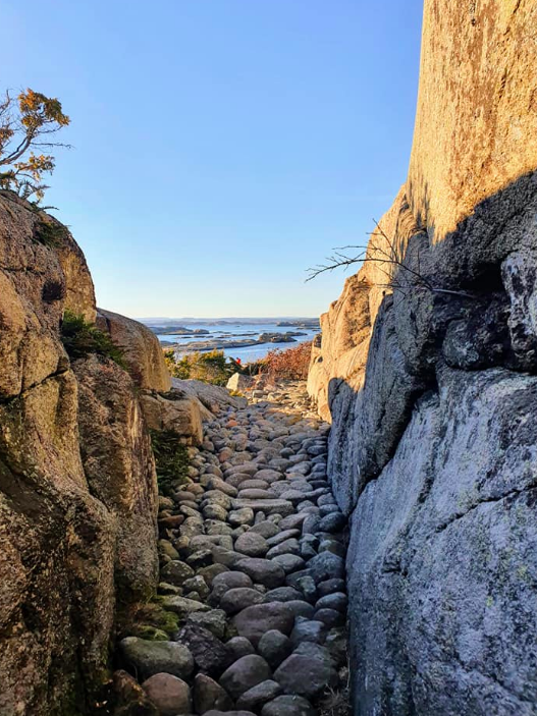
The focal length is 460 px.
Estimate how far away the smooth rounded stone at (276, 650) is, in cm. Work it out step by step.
Opposite edges: (286, 635), (264, 659)
Actual size ≈ 24.1 cm
Size in pixels = √((286 − 264)² + (659 − 635)²) = 33 px
Distance = focal length × actual size / size in pixels = 460 × 24.1 / 33 = 335.9 cm
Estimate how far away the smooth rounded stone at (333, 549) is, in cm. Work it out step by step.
Opposite edges: (318, 546), (345, 552)
Actual size ≈ 28.9 cm
Size in pixels = √((345 − 318)² + (552 − 546)²) = 28 px
Distance = focal length × actual size / size in pixels = 460 × 28.9 / 28 = 474.8 cm
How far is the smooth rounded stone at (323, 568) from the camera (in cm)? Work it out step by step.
Opposite edges: (306, 564), (344, 564)
Actual size ≈ 36.2 cm
Size in pixels = 344 − 306 = 38 px
Distance = focal length × actual size / size in pixels = 460 × 36.2 / 38 = 438.2 cm
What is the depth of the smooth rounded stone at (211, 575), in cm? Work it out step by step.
Opposite edges: (205, 582), (225, 566)
Actual size ≈ 24.9 cm
Size in pixels = √((225 − 205)² + (582 − 566)²) = 26 px
Distance = focal length × actual size / size in pixels = 460 × 24.9 / 26 = 440.5 cm
